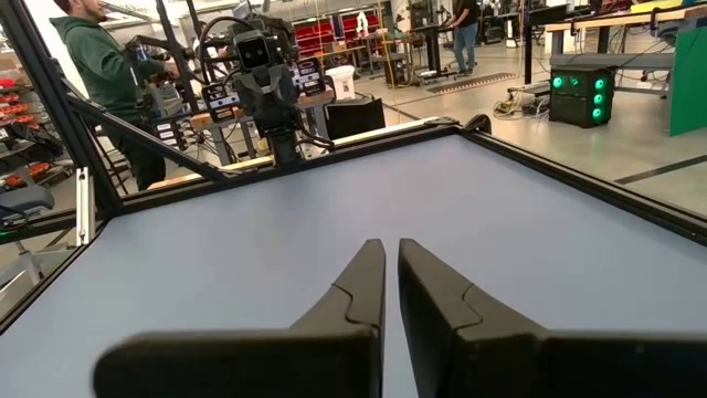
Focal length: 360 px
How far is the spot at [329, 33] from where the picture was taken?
4.64 metres
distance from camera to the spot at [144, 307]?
0.41 metres
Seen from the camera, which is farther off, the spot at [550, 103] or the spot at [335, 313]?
the spot at [550, 103]
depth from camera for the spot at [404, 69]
5.06 metres
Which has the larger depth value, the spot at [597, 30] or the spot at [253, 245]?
the spot at [597, 30]
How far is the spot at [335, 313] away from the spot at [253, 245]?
0.45 metres
